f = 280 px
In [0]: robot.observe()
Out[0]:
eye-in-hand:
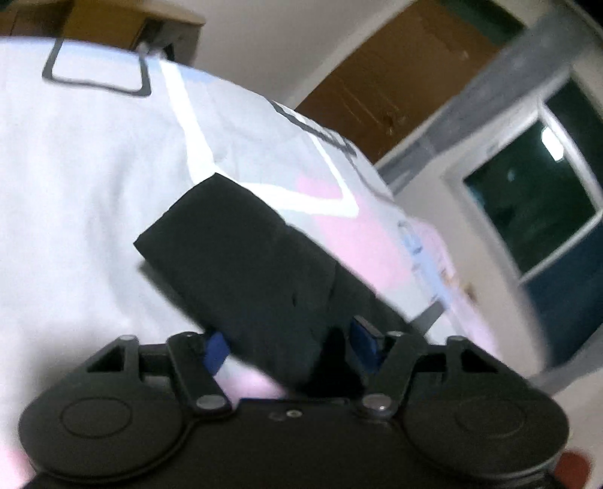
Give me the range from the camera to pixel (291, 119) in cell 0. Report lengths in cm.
38.3

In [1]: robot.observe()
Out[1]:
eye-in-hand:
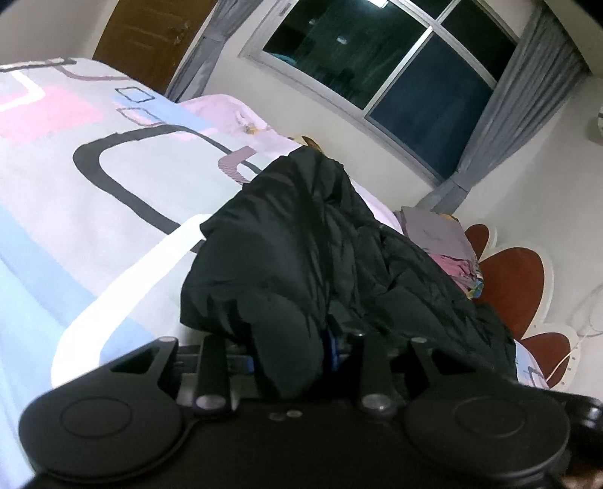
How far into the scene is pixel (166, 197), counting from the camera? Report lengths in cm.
28.3

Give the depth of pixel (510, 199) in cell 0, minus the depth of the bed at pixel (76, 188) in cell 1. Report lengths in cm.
117.7

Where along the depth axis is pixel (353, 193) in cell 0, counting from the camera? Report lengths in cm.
38.9

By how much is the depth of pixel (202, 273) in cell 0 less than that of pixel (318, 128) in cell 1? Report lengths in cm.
152.5

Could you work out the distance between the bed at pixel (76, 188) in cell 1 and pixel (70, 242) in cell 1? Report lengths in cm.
7.2

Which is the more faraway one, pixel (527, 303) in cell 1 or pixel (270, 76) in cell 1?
pixel (270, 76) in cell 1

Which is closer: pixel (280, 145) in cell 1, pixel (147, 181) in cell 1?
pixel (147, 181) in cell 1

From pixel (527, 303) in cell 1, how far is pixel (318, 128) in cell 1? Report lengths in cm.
164.0

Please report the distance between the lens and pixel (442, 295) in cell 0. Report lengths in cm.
47.9

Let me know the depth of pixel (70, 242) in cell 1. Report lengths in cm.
17.3

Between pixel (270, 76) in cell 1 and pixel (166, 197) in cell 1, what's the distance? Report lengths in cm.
159.8

